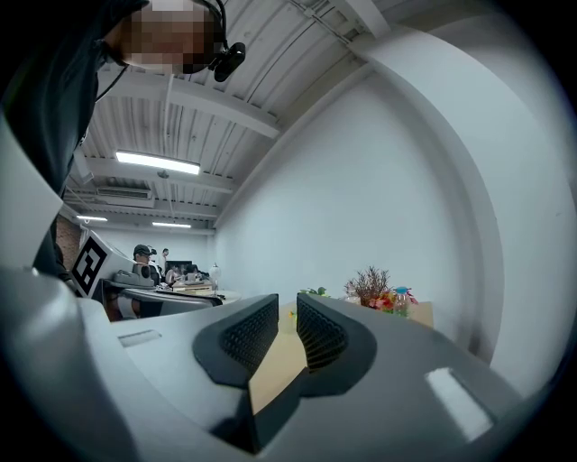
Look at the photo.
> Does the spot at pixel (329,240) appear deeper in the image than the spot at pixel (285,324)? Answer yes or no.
Yes
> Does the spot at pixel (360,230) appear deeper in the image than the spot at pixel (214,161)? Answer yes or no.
No
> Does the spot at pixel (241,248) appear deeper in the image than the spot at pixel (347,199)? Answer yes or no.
Yes
